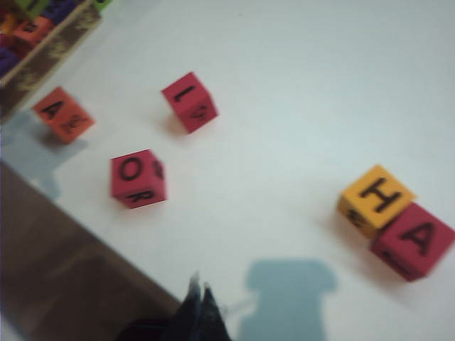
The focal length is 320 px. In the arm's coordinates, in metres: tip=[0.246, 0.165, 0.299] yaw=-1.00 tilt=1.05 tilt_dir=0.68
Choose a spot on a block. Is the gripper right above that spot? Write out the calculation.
Block: pixel (412, 241)
Spot straight below the gripper: (272, 330)
Error right in the picture ≈ 0.134 m
Error up in the picture ≈ 0.074 m
Picture right, in the arm's axes = (cos(yaw), sin(yaw)) = (cos(-1.00), sin(-1.00)) = (0.540, -0.841)
Picture up, in the arm's axes = (-sin(yaw), cos(yaw)) = (0.841, 0.540)
Move = error right * picture right + error up * picture up = 0.134 * (0.540, -0.841) + 0.074 * (0.841, 0.540) = (0.135, -0.073) m
Target = tip + move = (0.246, 0.165) + (0.135, -0.073) = (0.381, 0.092) m
Distance to move = sqrt(0.135^2 + (-0.073)^2) = 0.153 m
Lined up (within 0.02 m)? 0.153 >= 0.02, so no
